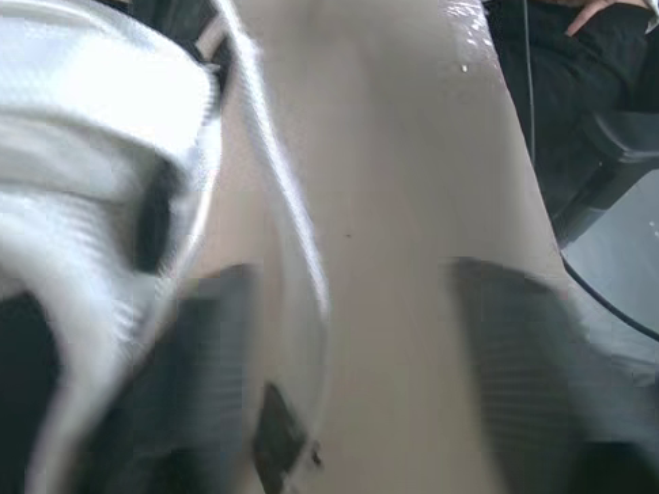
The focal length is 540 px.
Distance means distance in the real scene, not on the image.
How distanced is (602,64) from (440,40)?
66.1 cm

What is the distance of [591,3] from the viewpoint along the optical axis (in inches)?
31.45

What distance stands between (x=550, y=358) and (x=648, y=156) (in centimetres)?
69.7

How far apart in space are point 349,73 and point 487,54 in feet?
0.308

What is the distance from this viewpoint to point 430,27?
0.289 meters

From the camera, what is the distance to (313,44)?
0.810ft

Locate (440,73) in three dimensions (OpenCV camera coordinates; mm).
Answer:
(55, -86, 268)

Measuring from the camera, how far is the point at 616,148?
0.637m

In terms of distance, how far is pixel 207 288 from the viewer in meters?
0.073

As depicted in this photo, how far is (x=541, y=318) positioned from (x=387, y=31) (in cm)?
23.4

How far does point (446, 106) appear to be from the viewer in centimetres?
25.4

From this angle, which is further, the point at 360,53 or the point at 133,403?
the point at 360,53

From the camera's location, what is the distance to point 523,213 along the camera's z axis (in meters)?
0.224

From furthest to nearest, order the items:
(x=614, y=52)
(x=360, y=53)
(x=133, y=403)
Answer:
(x=614, y=52) > (x=360, y=53) > (x=133, y=403)

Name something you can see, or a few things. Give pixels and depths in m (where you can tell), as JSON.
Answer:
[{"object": "chair", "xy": [640, 148], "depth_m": 0.648}, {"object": "strap", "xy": [288, 186]}]

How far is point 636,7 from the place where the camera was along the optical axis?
0.809 meters

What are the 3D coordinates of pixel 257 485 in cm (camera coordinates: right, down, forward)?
(-1.4, 4.6, 10.1)

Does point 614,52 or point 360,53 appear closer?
point 360,53
